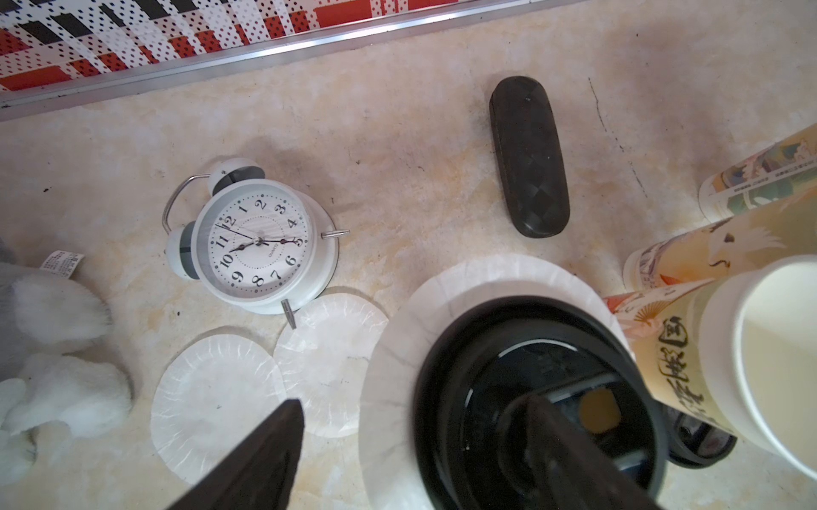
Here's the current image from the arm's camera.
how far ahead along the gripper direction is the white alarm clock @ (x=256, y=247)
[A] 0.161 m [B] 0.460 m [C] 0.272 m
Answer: A
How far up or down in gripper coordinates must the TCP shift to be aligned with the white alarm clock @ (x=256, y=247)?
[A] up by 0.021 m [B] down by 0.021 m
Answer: B
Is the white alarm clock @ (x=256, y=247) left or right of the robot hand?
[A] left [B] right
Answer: A
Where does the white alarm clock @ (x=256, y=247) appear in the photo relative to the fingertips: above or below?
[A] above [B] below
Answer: A
